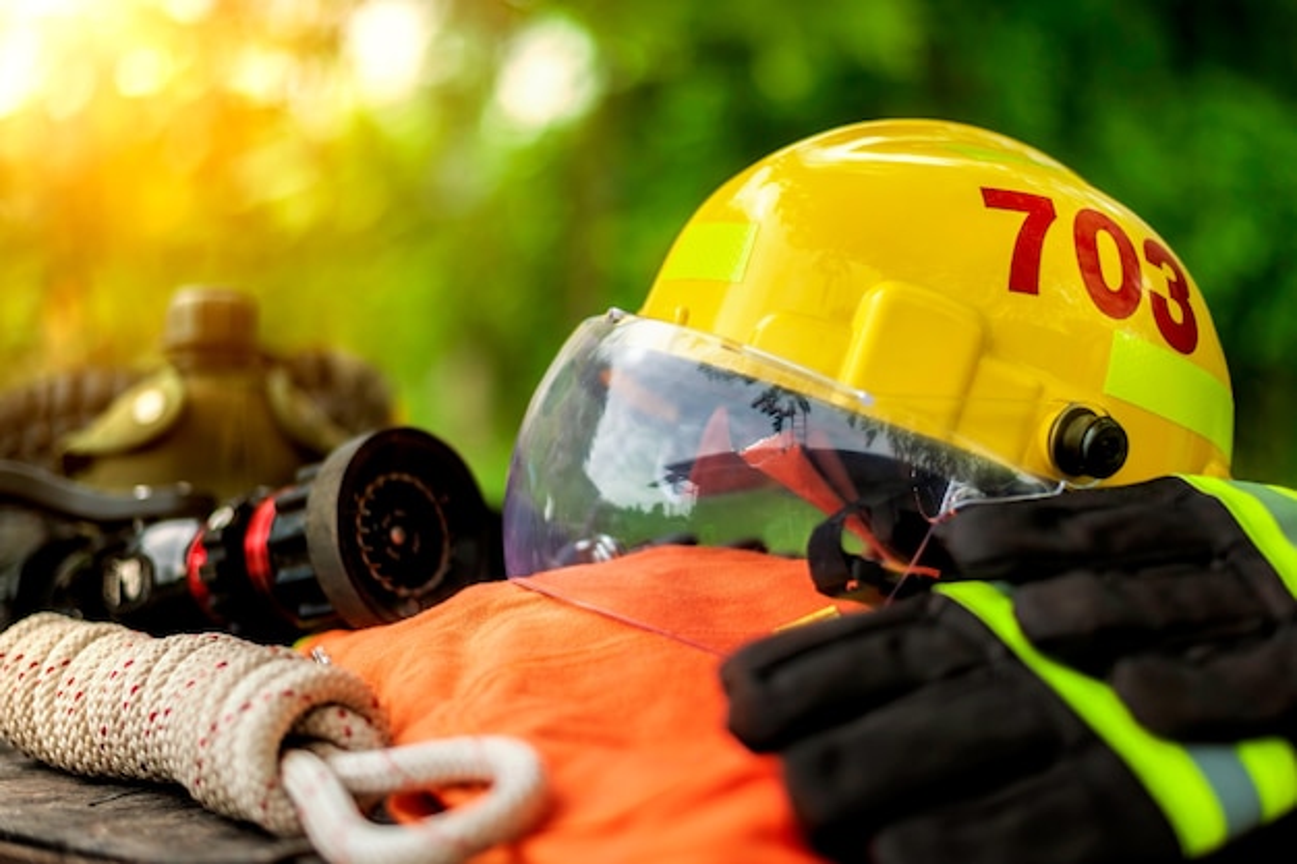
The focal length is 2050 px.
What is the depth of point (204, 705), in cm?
68.8
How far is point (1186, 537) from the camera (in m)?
0.70
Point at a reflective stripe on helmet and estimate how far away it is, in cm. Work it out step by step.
Position in the image: (1171, 388)
Edge pixels: (1111, 351), (1233, 429)
Apparent span = √((1233 − 1111)² + (429 − 351)²) = 145 px
Physical span ≈ 5.8 cm
Distance from the camera = focal length × physical span ÷ apparent span = 2050 × 5.8 ÷ 145 = 82.0 cm
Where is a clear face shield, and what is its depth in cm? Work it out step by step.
Position in the image: (728, 461)
Edge pixels: (521, 432), (1055, 490)
Apparent span = √((1055 − 521)² + (490 − 432)²) = 537 px
Physical span ≈ 20.7 cm
Distance from the camera = focal length × physical span ÷ apparent span = 2050 × 20.7 ÷ 537 = 79.0 cm
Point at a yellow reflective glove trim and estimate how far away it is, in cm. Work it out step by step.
Position in the image: (1132, 740)
Edge pixels: (949, 583), (1248, 827)
Apparent span = √((1248 − 949)² + (827 − 583)²) = 386 px
Physical span ≈ 11.8 cm
Distance from the camera = focal length × physical span ÷ apparent span = 2050 × 11.8 ÷ 386 = 62.7 cm
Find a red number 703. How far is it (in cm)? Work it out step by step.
Position in the image: (1092, 268)
Edge pixels: (983, 197), (1196, 320)
Apparent span = √((1196 − 983)² + (320 − 197)²) = 246 px
Physical span ≈ 9.8 cm
Distance from the camera = focal length × physical span ÷ apparent span = 2050 × 9.8 ÷ 246 = 81.7 cm
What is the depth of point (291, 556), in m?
0.88
